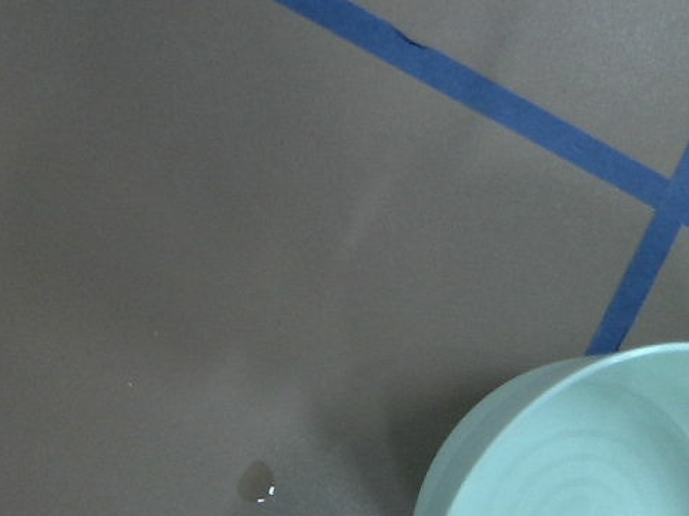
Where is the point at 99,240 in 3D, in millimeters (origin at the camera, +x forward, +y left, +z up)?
(184, 67, 5)

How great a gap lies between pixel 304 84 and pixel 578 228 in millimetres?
91

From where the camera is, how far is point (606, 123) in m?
0.194

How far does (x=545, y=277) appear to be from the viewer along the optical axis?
19.7 cm

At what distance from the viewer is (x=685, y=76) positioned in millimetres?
195

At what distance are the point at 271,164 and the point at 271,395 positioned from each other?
66 mm

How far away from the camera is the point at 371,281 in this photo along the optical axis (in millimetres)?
192

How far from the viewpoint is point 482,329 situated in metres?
0.197

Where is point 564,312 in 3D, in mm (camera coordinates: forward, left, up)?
(199, -67, -17)

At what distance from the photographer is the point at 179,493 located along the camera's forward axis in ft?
0.632

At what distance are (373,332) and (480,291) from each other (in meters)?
0.034

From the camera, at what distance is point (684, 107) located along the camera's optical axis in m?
0.196

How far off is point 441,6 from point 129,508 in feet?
0.551

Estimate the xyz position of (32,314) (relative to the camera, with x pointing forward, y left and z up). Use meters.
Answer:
(0.184, 0.085, -0.015)

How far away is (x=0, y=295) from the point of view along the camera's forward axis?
183mm

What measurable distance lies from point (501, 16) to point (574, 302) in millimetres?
88

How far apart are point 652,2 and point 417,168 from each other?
0.087 metres

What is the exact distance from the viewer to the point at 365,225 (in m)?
0.190
